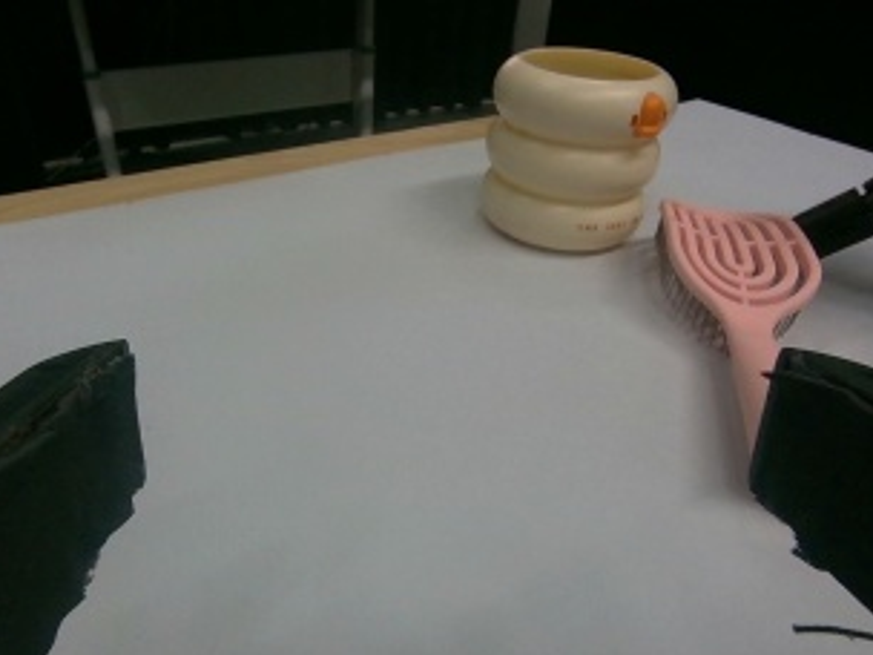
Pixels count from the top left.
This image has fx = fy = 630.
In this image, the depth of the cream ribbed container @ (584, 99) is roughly 323 mm.
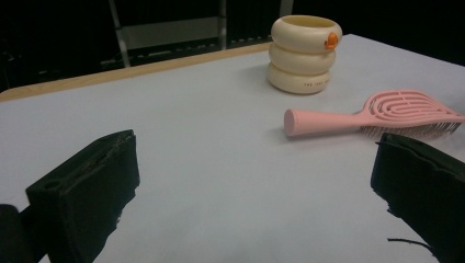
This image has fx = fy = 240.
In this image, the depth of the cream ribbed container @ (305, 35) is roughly 320 mm.
